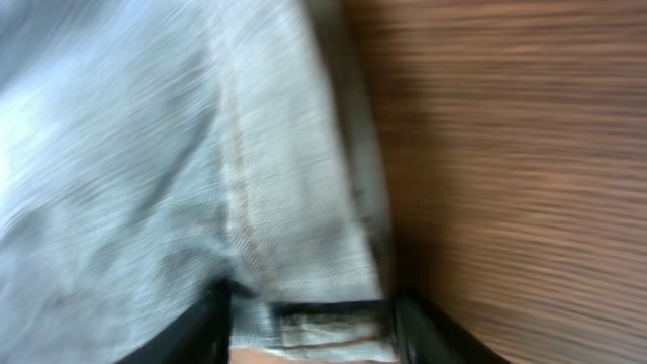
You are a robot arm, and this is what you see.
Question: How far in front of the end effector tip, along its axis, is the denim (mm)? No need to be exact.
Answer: About 36 mm.

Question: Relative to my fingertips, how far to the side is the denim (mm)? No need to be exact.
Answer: Left 52 mm.

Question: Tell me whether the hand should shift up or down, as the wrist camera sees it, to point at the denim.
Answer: Up.

